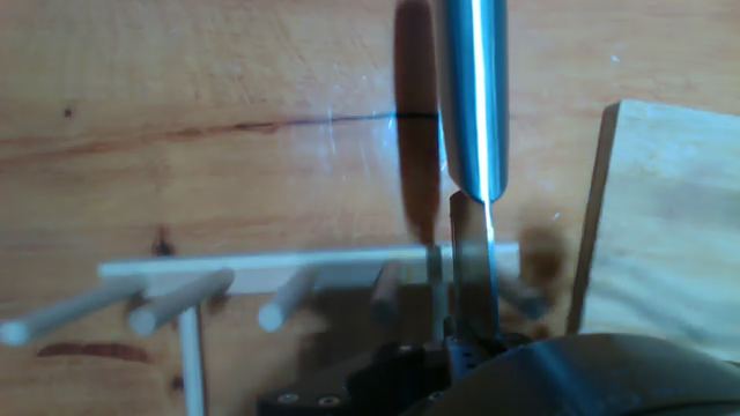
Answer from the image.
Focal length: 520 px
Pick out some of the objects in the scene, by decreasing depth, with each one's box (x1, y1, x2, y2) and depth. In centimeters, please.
white dish rack: [0, 243, 519, 416]; 28.6 cm
wooden cutting board: [580, 101, 740, 362]; 27.0 cm

